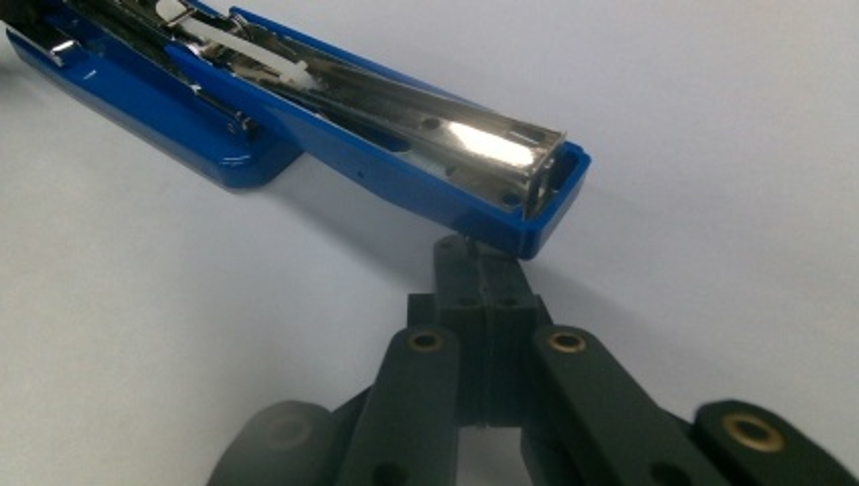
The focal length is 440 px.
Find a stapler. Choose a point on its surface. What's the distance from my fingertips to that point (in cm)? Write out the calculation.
Where the fingertips would meet: pixel (463, 268), depth ~ 11.2 cm
Stapler: pixel (240, 94), depth ~ 11.1 cm
Ahead = object depth - fingertip depth = 11.1 - 11.2 = -0.1 cm
Right of the fingertips ~ -5.7 cm
Down from the fingertips ~ -4.4 cm
Straight-line distance = sqrt(ahead**2 + right**2 + down**2) = sqrt((-0.1)**2 + (-5.7)**2 + (-4.4)**2) = 7.2 cm
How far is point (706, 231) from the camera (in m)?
0.124
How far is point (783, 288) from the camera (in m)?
0.114
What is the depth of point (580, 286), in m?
0.115
